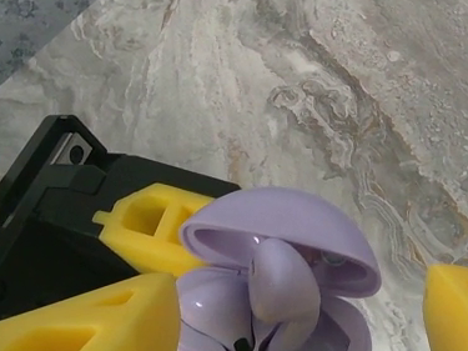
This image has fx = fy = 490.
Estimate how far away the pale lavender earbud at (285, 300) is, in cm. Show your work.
Physical size ≈ 1.4 cm
Edge pixels: (250, 307), (319, 294)
Size in the image = √((319 - 250)² + (307 - 294)²) = 70 px
Depth = focal length × physical size / size in the image = 490 × 1.4 / 70 = 9.8 cm
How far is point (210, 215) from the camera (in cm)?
10.5
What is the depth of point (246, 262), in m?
0.110
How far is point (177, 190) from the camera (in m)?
0.132
